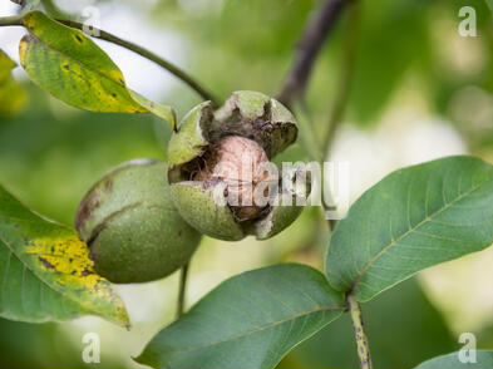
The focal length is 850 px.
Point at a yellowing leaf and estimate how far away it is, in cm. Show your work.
Pixel: (79, 70)
Edge pixels: (25, 35), (173, 127)
Size in pixels = √((173 − 25)² + (127 − 35)²) = 174 px
Real size ≈ 5.8 cm
Depth = focal length × real size / size in pixels = 850 × 5.8 / 174 = 28.3 cm
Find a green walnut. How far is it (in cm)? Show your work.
Pixel: (235, 168)
Edge pixels: (232, 94), (237, 239)
Size in pixels = √((237 − 232)² + (239 − 94)²) = 145 px
Real size ≈ 5.1 cm
Depth = focal length × real size / size in pixels = 850 × 5.1 / 145 = 29.9 cm
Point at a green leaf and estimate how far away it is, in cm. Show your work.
Pixel: (246, 324)
Edge pixels: (138, 362), (331, 289)
Size in pixels = √((331 − 138)² + (362 − 289)²) = 206 px
Real size ≈ 7.3 cm
Depth = focal length × real size / size in pixels = 850 × 7.3 / 206 = 30.1 cm
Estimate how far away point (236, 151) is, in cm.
30.2
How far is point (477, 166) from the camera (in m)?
0.292
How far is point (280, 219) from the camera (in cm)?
29.7
